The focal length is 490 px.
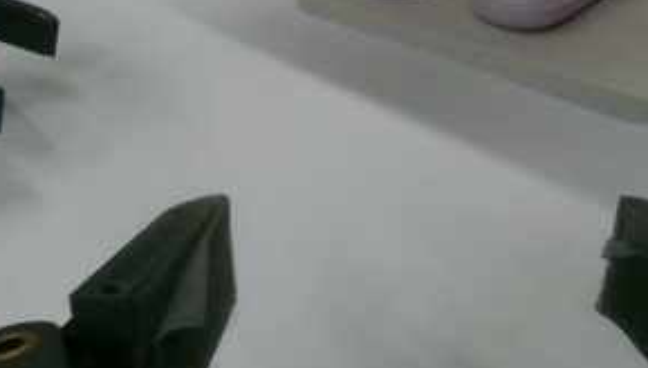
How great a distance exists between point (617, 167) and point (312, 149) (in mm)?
125

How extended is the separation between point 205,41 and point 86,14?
116 mm

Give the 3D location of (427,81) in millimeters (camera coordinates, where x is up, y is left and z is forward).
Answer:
(51, -52, 238)

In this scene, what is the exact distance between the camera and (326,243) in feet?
0.59

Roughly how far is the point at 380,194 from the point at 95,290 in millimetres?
136

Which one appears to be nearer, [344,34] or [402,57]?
[402,57]

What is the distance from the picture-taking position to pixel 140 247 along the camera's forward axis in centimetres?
7.8

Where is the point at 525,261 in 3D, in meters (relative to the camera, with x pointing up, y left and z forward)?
(-0.026, -0.068, 0.158)

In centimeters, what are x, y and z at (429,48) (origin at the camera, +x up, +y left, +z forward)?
(7.2, -5.6, 25.5)

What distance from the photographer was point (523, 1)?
23.5 centimetres

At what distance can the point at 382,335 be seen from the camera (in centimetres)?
15.0

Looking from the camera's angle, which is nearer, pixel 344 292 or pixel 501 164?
pixel 344 292

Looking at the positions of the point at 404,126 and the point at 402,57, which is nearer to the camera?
the point at 404,126

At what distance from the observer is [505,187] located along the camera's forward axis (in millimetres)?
182

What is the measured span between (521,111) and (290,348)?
0.465ft

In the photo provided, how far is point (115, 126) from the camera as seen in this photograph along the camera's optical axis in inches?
10.12

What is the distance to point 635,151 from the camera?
182mm

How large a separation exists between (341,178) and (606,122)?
11.5 centimetres

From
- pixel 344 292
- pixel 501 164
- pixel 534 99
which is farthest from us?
pixel 534 99

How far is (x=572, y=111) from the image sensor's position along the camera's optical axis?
0.672 feet

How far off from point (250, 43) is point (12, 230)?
0.507ft

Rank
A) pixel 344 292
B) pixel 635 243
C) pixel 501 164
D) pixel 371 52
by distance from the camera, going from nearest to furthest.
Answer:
pixel 635 243 < pixel 344 292 < pixel 501 164 < pixel 371 52

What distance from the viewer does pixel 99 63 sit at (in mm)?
308
